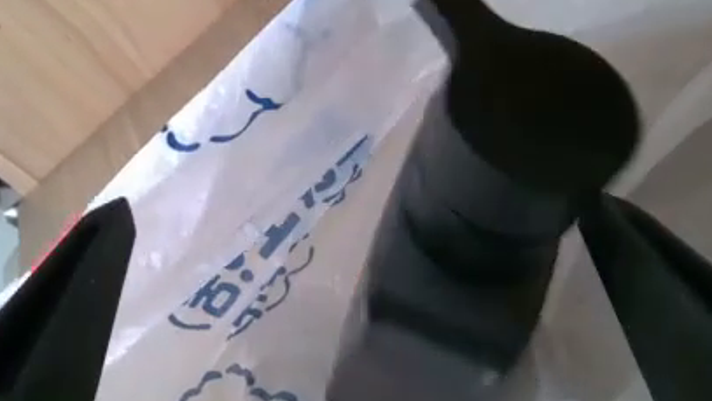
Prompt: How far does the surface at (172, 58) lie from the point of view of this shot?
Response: roughly 502 millimeters

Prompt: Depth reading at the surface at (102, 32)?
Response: roughly 474 millimeters

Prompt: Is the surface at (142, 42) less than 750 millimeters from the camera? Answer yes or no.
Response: yes

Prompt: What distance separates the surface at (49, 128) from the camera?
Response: roughly 489 millimeters

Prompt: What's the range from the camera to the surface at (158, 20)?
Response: roughly 486 millimeters

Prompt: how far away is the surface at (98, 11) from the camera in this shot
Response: roughly 468 millimeters

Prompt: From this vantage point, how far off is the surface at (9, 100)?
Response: roughly 466 millimeters

